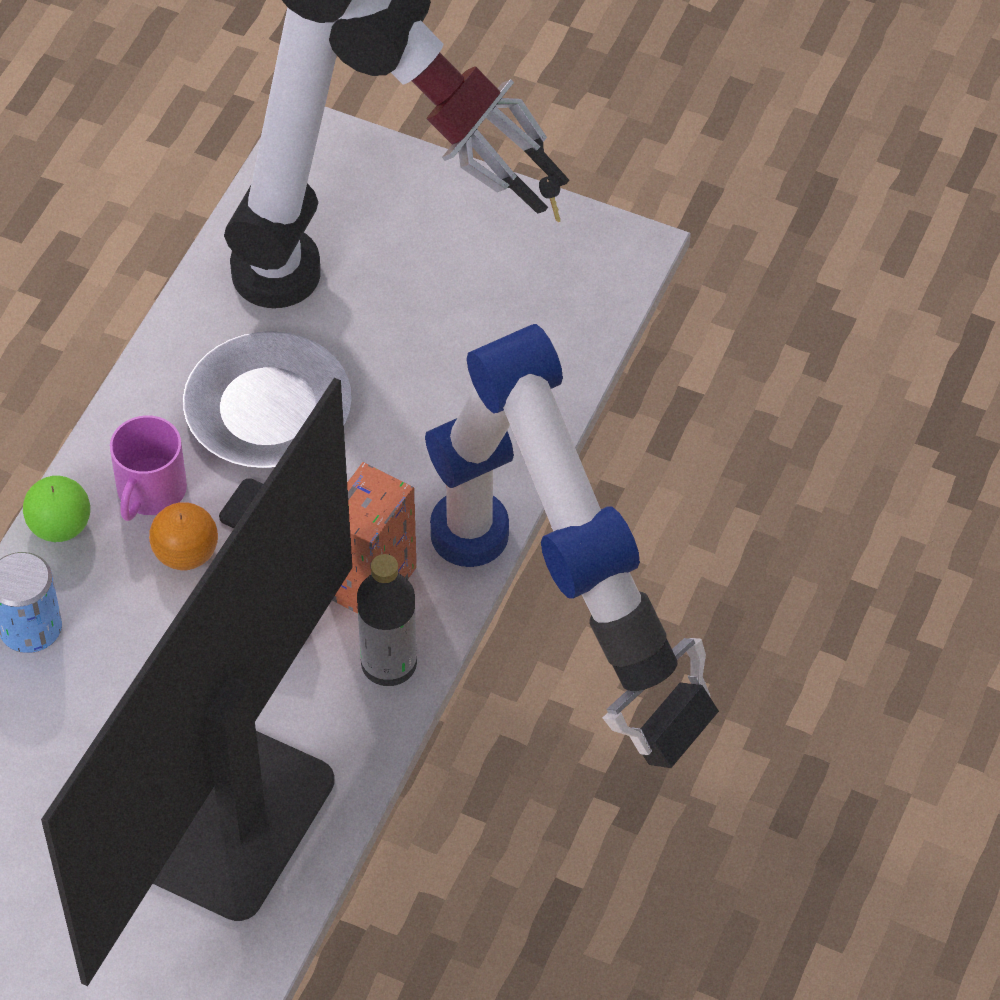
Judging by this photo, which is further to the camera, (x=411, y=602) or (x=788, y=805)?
(x=788, y=805)

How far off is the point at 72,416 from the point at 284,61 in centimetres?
145.8

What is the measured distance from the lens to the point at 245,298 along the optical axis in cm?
392.4

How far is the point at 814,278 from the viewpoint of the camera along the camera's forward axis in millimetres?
5063

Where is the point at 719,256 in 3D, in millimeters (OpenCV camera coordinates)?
(358, -397, 5087)

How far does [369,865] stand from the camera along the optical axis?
446.1cm

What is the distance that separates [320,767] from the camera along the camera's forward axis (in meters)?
3.543

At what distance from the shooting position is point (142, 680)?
10.033ft

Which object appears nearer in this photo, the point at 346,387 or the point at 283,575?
the point at 283,575

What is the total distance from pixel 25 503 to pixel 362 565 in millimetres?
425

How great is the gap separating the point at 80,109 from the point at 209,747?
7.141 ft

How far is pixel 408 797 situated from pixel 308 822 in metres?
1.025

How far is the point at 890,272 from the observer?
16.635 ft

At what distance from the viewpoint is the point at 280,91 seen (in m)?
3.601

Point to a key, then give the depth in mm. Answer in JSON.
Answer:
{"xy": [551, 192], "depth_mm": 3603}

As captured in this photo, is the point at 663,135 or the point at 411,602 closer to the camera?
the point at 411,602

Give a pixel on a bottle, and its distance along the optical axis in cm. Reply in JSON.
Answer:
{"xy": [387, 624], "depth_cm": 350.3}

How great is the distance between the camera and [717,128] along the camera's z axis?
5.241 m

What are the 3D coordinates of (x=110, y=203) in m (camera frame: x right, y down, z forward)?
(-0.642, -0.488, 5.143)
